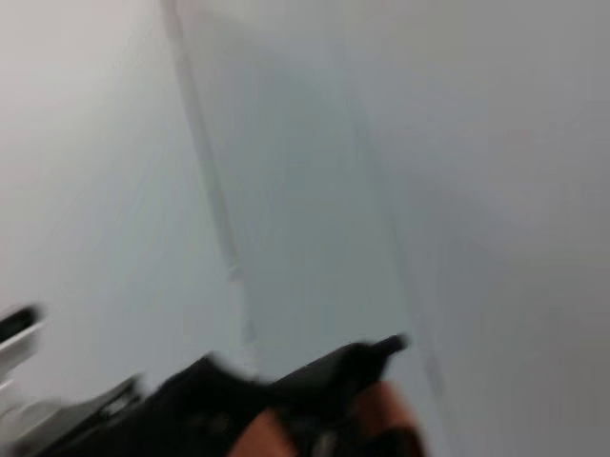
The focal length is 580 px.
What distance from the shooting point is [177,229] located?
1009mm

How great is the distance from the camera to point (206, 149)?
3.516 feet

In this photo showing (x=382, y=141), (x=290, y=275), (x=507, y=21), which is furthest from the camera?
(x=290, y=275)

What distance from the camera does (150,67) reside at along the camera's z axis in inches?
41.76

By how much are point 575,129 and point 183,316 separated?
664mm

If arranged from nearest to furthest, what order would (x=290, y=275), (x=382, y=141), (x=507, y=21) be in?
1. (x=507, y=21)
2. (x=382, y=141)
3. (x=290, y=275)

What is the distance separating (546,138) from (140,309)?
2.150ft

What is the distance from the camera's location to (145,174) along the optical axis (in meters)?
1.001

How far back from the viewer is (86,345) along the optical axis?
877 millimetres

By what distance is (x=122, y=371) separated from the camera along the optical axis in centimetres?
89.6

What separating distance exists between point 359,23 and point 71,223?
53.3 centimetres

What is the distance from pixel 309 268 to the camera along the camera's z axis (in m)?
0.920

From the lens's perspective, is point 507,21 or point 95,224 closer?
point 507,21

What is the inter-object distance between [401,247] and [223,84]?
47.3 centimetres

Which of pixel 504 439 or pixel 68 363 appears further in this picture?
pixel 68 363

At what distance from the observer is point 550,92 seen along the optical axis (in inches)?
24.04

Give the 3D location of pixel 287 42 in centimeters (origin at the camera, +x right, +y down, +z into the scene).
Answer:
(-3.8, -29.3, 90.5)

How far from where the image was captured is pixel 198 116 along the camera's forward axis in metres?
1.080

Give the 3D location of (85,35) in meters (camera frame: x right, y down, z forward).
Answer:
(-0.390, -0.335, 1.004)

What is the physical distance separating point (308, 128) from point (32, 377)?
53.9 cm

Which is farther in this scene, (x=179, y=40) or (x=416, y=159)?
(x=179, y=40)

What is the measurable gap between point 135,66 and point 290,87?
31.9 cm

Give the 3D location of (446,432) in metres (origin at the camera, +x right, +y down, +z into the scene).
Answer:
(0.174, 0.262, 0.748)
